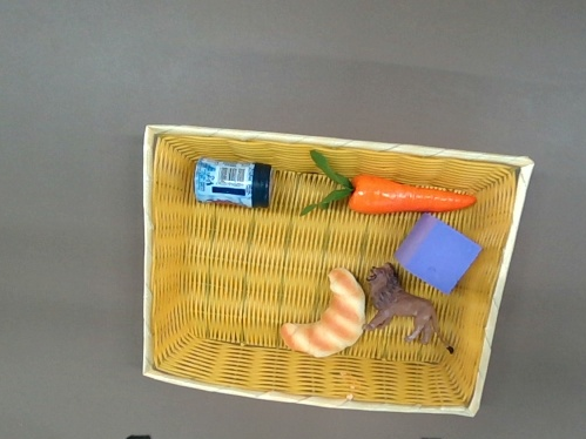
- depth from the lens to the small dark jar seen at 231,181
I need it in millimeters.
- 468 millimeters.
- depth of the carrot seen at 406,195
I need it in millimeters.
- 489 millimeters.
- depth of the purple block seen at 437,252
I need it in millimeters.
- 472 millimeters.
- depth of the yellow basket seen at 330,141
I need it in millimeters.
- 440 millimeters.
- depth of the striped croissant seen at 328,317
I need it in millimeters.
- 529 millimeters.
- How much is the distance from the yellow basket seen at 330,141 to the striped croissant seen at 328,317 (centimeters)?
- 19.8 centimeters.
